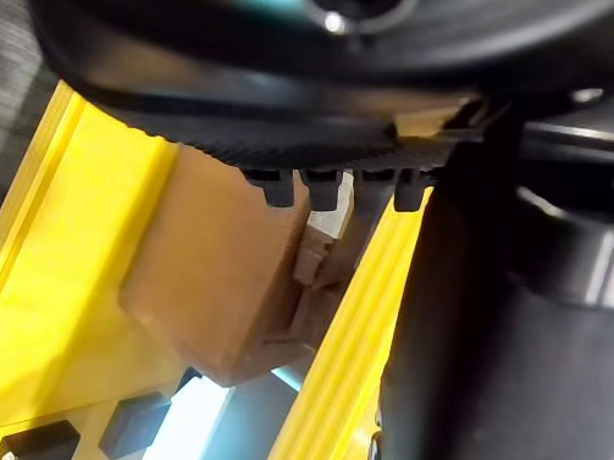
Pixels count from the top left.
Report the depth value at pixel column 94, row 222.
Approximately 24.9 inches
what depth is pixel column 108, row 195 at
Approximately 25.0 inches
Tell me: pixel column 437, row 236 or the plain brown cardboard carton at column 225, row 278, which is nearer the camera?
Pixel column 437, row 236
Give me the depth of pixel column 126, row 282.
Approximately 27.5 inches
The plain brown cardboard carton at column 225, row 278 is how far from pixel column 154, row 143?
Approximately 10.5 inches
